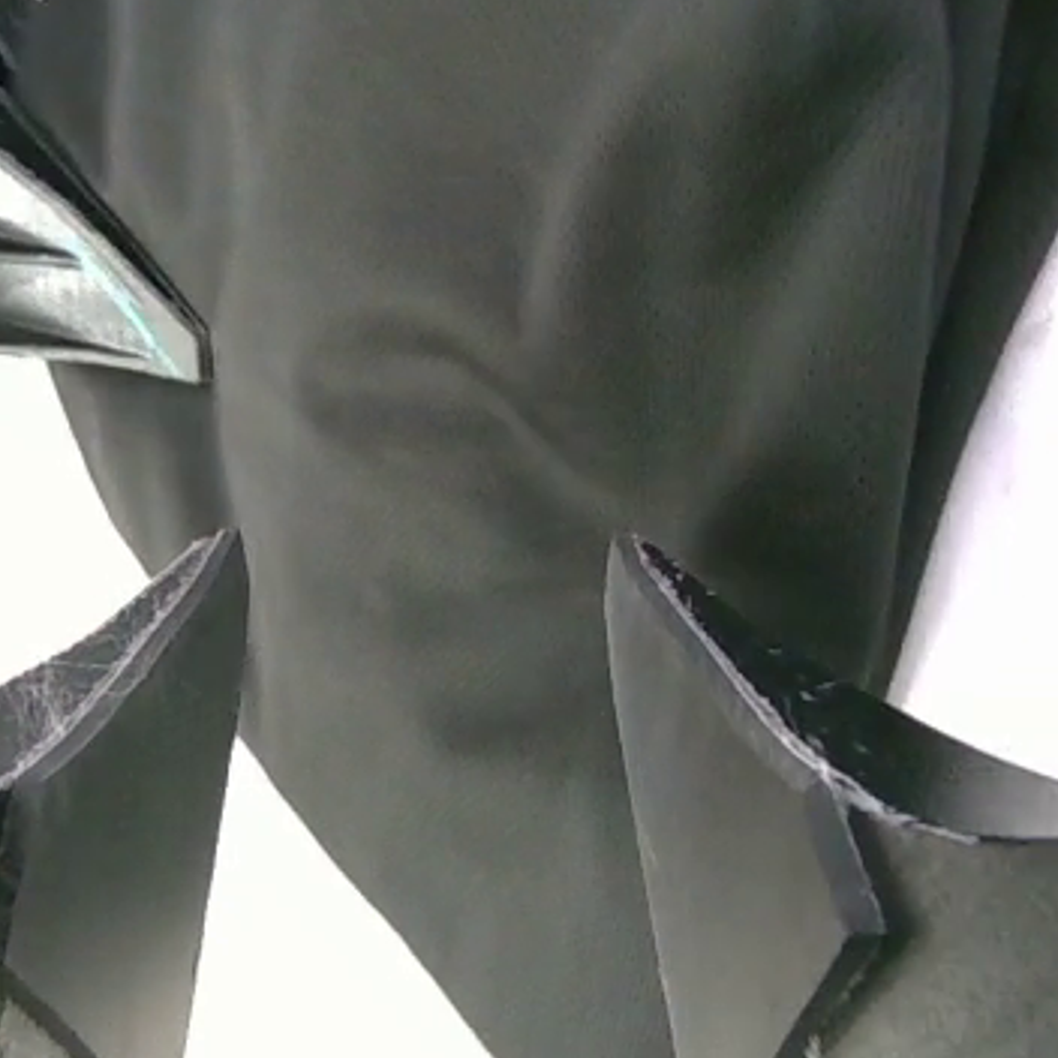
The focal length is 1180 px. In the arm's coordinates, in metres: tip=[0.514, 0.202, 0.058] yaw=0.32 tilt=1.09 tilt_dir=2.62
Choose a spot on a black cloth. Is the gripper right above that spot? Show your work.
Black cloth: pixel (596, 73)
Spot straight below the gripper: (707, 505)
Offset right in the image ≈ -0.016 m
Offset up in the image ≈ 0.066 m
Image right, in the arm's axes = (cos(yaw), sin(yaw)) = (cos(0.32), sin(0.32)) = (0.949, 0.315)
Image up, in the arm's axes = (-sin(yaw), cos(yaw)) = (-0.315, 0.949)
Move = offset right × image right + offset up × image up = -0.016 × (0.949, 0.315) + 0.066 × (-0.315, 0.949) = (-0.036, 0.058) m
Target = tip + move = (0.514, 0.202) + (-0.036, 0.058) = (0.478, 0.260) m
Distance to move = √((-0.036)² + 0.058²) = 0.068 m
Lined up (within 0.02 m)? 0.068 ≥ 0.02, so no
